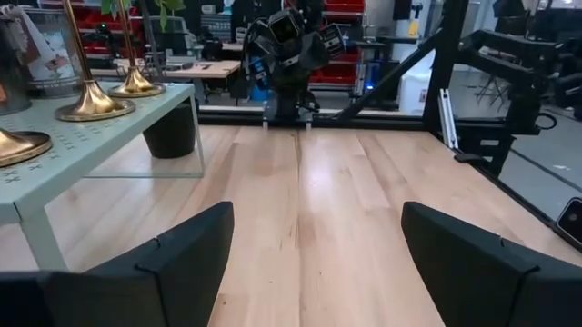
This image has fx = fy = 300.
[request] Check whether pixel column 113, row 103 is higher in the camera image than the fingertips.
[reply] yes
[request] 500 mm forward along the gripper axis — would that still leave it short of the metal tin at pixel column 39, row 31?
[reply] no
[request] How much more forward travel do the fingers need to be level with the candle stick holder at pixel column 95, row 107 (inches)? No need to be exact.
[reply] about 7 in
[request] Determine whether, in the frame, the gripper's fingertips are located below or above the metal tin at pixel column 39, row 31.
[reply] below
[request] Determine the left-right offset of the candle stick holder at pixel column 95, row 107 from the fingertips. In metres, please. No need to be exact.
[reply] 0.19 m to the left
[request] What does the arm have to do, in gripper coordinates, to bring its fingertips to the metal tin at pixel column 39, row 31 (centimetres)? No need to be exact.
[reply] 27 cm to the left, then 8 cm up, then 24 cm forward
